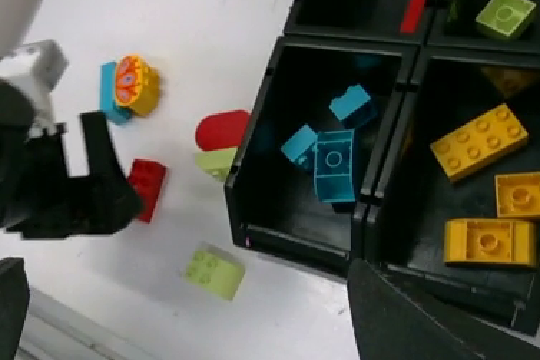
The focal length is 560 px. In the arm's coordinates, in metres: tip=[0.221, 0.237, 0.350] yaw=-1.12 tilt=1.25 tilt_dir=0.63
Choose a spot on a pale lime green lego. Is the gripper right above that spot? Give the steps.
Pale lime green lego: at (212, 273)
Going straight down, the gripper lands at: (416, 353)
Gap right in the picture ≈ -0.167 m
Gap up in the picture ≈ 0.075 m
Picture right, in the arm's axes = (cos(yaw), sin(yaw)) = (cos(-1.12), sin(-1.12)) = (0.436, -0.900)
Picture up, in the arm's axes = (-sin(yaw), cos(yaw)) = (0.900, 0.436)
Move = gap right * picture right + gap up * picture up = -0.167 * (0.436, -0.900) + 0.075 * (0.900, 0.436) = (-0.005, 0.183) m
Goal = tip + move = (0.221, 0.237) + (-0.005, 0.183) = (0.216, 0.420) m
Distance to move = sqrt((-0.005)^2 + 0.183^2) = 0.183 m
Lined up (within 0.02 m)? 0.183 >= 0.02, so no
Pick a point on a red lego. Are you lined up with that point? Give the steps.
Red lego: at (148, 175)
Going straight down, the gripper lands at: (416, 353)
Gap right in the picture ≈ -0.241 m
Gap up in the picture ≈ 0.183 m
Picture right, in the arm's axes = (cos(yaw), sin(yaw)) = (cos(-1.12), sin(-1.12)) = (0.436, -0.900)
Picture up, in the arm's axes = (-sin(yaw), cos(yaw)) = (0.900, 0.436)
Move = gap right * picture right + gap up * picture up = -0.241 * (0.436, -0.900) + 0.183 * (0.900, 0.436) = (0.060, 0.297) m
Goal = tip + move = (0.221, 0.237) + (0.060, 0.297) = (0.281, 0.534) m
Distance to move = sqrt(0.060^2 + 0.297^2) = 0.303 m
Lined up (within 0.02 m)? 0.303 >= 0.02, so no
